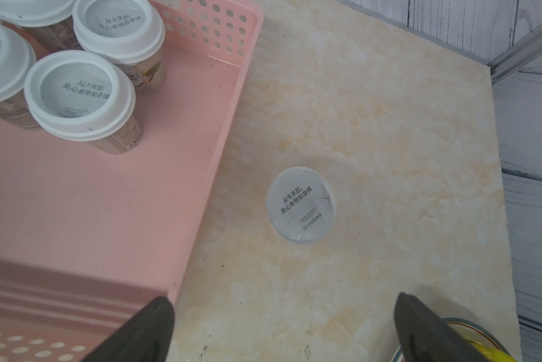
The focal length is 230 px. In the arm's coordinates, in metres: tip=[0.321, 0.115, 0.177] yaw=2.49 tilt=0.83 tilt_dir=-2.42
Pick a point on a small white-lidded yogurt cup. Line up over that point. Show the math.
Small white-lidded yogurt cup: pixel (78, 91)
Spot straight below the gripper: (253, 271)
Error right in the picture ≈ -0.154 m
Error up in the picture ≈ 0.129 m
Picture right, in the arm's axes = (cos(yaw), sin(yaw)) = (cos(2.49), sin(2.49)) = (-0.795, 0.606)
Picture up, in the arm's axes = (-sin(yaw), cos(yaw)) = (-0.606, -0.795)
Move = error right · picture right + error up · picture up = -0.154 · (-0.795, 0.606) + 0.129 · (-0.606, -0.795) = (0.044, -0.196) m
New position = tip + move = (0.321, 0.115) + (0.044, -0.196) = (0.365, -0.081) m
Distance to move = √(0.044² + (-0.196)²) = 0.201 m
Lined up before the move (within 0.02 m)? 0.201 ≥ 0.02, so no
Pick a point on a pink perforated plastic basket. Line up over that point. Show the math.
Pink perforated plastic basket: pixel (78, 223)
Spot straight below the gripper: (253, 271)
Error right in the picture ≈ -0.169 m
Error up in the picture ≈ 0.040 m
Picture right, in the arm's axes = (cos(yaw), sin(yaw)) = (cos(2.49), sin(2.49)) = (-0.795, 0.606)
Picture up, in the arm's axes = (-sin(yaw), cos(yaw)) = (-0.606, -0.795)
Move = error right · picture right + error up · picture up = -0.169 · (-0.795, 0.606) + 0.040 · (-0.606, -0.795) = (0.110, -0.134) m
New position = tip + move = (0.321, 0.115) + (0.110, -0.134) = (0.431, -0.019) m
Distance to move = √(0.110² + (-0.134)²) = 0.173 m
Lined up before the move (within 0.02 m)? 0.173 ≥ 0.02, so no
